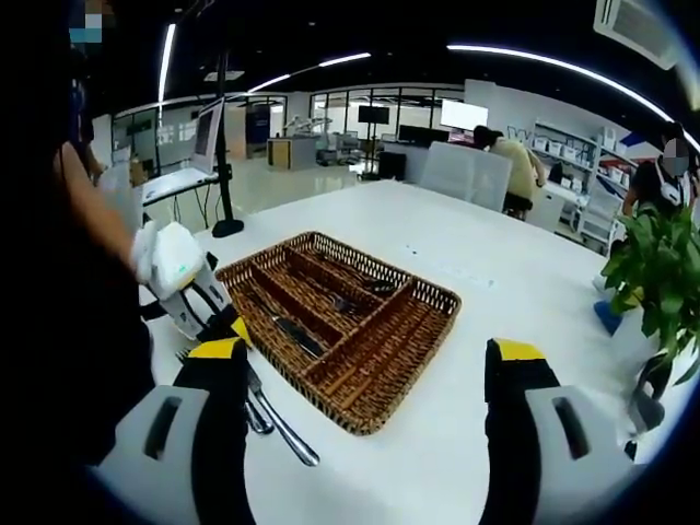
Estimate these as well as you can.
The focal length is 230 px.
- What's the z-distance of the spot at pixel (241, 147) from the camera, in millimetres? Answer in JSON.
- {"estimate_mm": 5179}
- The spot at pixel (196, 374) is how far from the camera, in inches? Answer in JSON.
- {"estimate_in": 2.5}
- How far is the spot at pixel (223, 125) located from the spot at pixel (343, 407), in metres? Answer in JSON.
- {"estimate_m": 0.911}
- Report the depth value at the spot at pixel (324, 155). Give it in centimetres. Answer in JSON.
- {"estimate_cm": 522.4}
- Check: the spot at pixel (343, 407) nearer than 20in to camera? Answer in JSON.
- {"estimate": true}
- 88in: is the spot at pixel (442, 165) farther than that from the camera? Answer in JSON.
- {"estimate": false}
